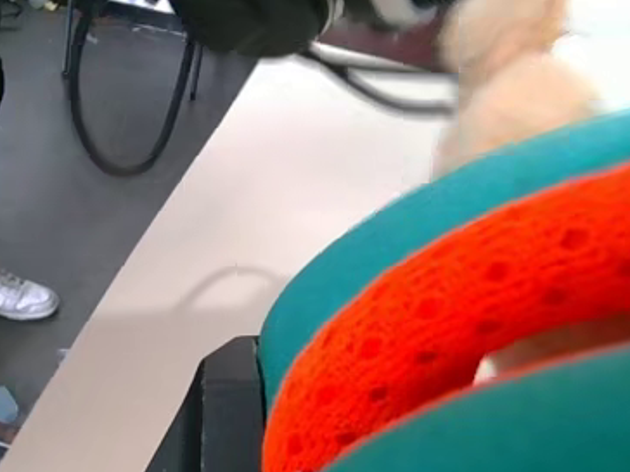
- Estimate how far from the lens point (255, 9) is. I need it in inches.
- 10.5 inches
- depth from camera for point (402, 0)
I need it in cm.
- 25.9 centimeters
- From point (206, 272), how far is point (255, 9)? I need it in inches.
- 6.8 inches
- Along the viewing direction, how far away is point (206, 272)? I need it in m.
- 0.397 meters
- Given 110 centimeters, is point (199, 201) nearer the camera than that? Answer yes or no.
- yes
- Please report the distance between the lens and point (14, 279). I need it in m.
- 1.137 meters
